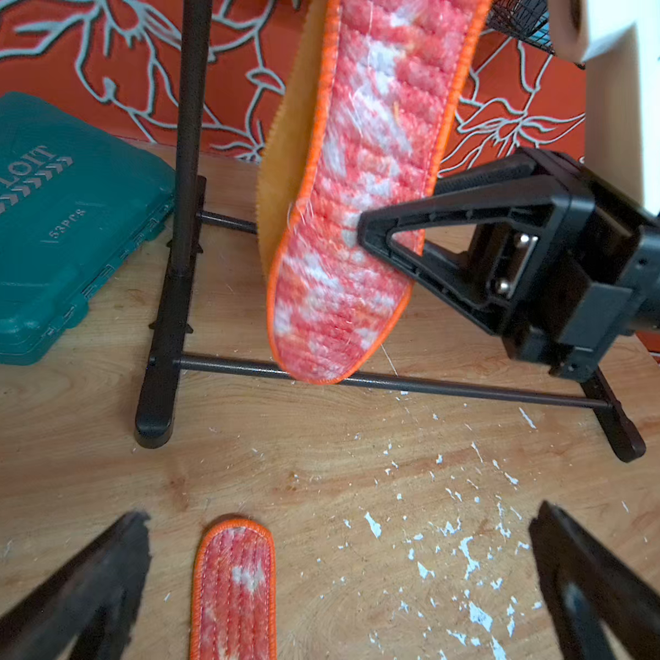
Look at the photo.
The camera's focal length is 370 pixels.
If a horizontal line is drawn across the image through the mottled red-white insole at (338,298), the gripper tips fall below it.
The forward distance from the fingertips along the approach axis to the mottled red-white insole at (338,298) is 10.7 cm.
